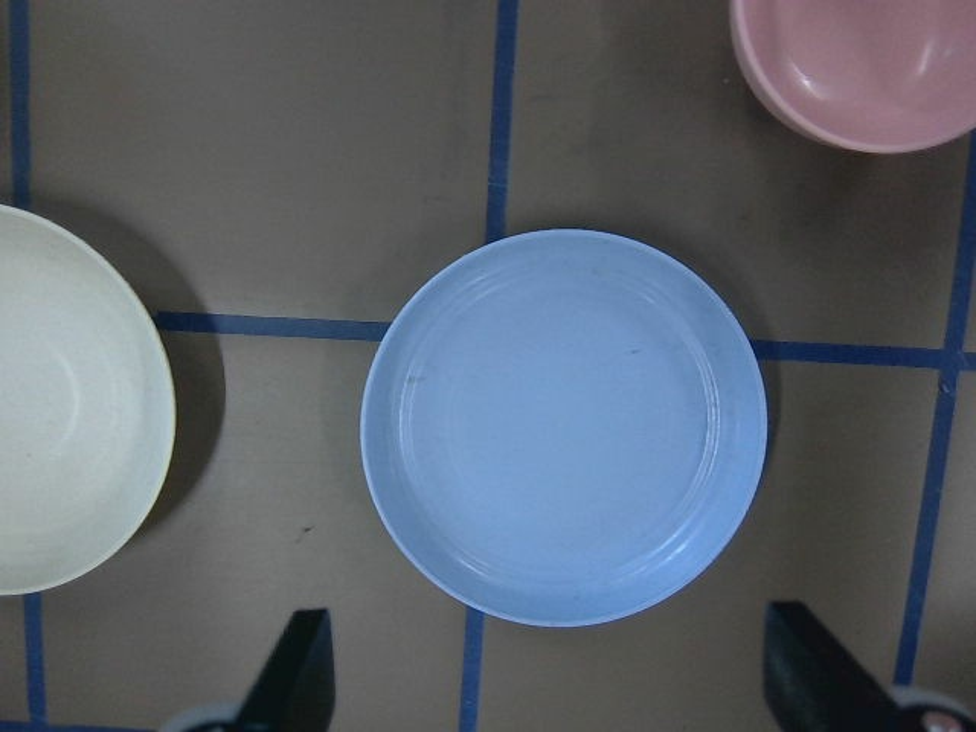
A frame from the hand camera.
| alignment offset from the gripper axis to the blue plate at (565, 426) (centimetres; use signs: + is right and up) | (2.5, 0.8) |
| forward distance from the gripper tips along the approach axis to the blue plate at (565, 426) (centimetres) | 20.6 |
